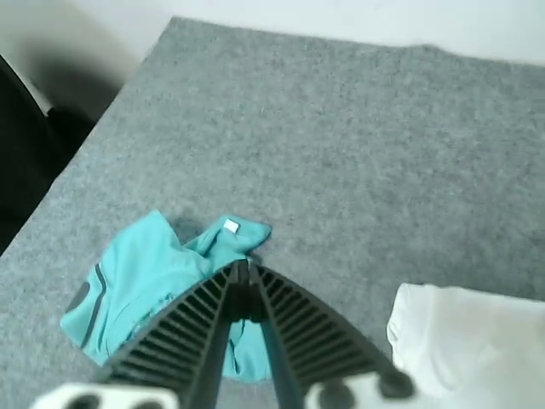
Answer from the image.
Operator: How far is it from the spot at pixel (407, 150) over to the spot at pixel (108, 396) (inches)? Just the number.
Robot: 15.4
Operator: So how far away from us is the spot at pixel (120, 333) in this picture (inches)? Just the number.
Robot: 12.7
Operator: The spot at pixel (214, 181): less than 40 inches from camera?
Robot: yep
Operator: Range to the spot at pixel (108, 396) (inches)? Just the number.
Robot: 2.8
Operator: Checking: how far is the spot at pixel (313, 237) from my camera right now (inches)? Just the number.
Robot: 15.1
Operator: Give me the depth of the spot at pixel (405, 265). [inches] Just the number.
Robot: 14.0
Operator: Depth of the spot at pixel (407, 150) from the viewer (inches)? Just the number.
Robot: 16.1
